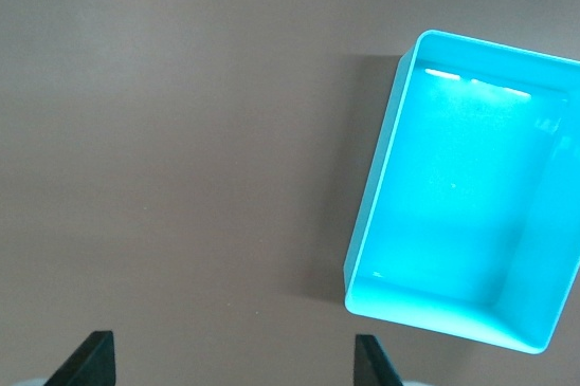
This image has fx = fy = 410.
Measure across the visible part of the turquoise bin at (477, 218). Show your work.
True size ~ 32.3 cm
Edges: (450, 334), (514, 49)
Size in the image = sqrt((514 - 450)**2 + (334 - 49)**2) = 292 px
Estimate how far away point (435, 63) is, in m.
0.515
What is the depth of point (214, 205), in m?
0.567
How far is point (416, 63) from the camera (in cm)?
52.0
